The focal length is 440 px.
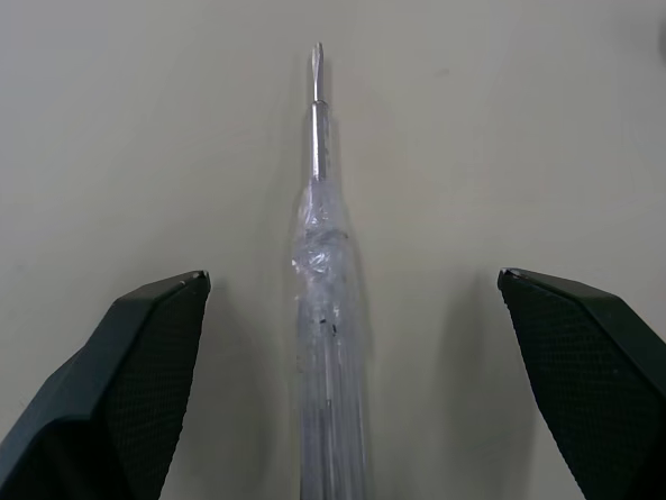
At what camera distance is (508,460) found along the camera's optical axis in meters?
0.10

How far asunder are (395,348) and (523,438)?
3.4 cm

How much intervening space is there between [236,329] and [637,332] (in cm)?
7.8

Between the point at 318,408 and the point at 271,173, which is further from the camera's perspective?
the point at 271,173

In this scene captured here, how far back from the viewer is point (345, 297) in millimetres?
104

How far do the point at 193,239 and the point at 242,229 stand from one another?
12 mm

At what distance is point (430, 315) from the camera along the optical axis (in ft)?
0.35

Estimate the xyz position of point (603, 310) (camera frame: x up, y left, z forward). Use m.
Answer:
(-0.010, -0.043, 0.071)

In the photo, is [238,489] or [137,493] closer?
[137,493]

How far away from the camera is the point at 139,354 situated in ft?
0.21

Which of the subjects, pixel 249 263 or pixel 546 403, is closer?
pixel 546 403

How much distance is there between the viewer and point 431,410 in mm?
101

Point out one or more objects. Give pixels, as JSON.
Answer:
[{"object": "clear-handled screwdriver", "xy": [326, 305]}]

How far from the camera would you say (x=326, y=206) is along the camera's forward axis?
0.372 ft

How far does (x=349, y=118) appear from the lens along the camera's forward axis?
12.4 centimetres

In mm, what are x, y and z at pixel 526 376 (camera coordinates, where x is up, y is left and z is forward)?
(-30, -45, 104)

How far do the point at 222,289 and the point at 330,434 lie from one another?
0.136 feet

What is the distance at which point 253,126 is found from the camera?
121 mm
